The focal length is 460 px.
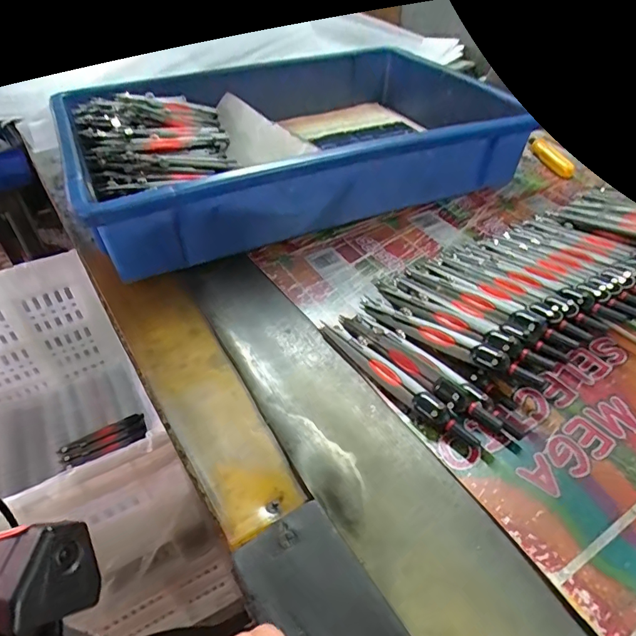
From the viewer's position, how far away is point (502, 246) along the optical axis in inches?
14.73

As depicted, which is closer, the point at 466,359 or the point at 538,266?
the point at 466,359

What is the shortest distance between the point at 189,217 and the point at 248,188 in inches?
1.95

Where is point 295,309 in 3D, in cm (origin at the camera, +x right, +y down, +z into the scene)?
(-1.7, -0.6, 34.5)

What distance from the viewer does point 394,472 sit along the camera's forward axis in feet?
0.807

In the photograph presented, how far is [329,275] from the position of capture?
0.370 meters

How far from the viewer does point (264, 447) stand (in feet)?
0.839

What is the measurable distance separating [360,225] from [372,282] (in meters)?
0.083

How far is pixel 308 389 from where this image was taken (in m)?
0.283

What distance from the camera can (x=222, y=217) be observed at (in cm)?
36.2

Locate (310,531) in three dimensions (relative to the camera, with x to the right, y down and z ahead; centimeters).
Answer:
(-0.4, 10.1, 21.6)

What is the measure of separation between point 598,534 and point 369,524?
0.365 ft

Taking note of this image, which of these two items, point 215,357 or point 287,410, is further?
point 215,357

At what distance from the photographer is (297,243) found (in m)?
0.401

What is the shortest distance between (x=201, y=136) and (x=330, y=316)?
239mm

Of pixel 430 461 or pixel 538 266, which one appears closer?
pixel 430 461

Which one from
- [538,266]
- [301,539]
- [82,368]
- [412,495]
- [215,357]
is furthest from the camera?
[82,368]

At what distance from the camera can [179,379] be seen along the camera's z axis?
29.1 cm

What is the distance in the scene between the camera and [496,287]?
328mm

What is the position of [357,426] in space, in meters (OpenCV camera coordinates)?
(0.023, 0.064, 0.267)

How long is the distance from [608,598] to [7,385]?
2.385 feet

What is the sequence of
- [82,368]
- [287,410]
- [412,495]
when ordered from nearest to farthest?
[412,495] → [287,410] → [82,368]

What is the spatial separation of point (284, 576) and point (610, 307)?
266 millimetres
